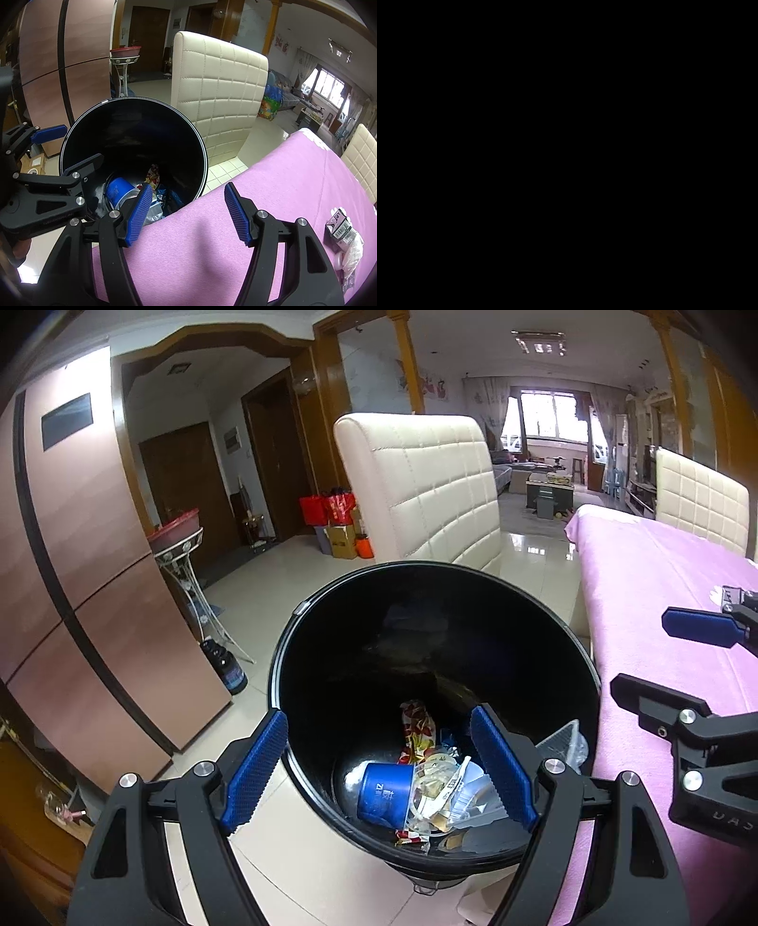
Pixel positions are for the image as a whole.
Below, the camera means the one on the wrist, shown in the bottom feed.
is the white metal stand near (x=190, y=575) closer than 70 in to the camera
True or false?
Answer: true
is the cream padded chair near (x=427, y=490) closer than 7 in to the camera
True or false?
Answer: false
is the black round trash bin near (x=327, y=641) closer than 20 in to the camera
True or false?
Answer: true
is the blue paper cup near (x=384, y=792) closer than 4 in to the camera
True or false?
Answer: false
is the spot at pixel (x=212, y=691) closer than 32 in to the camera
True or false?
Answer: false
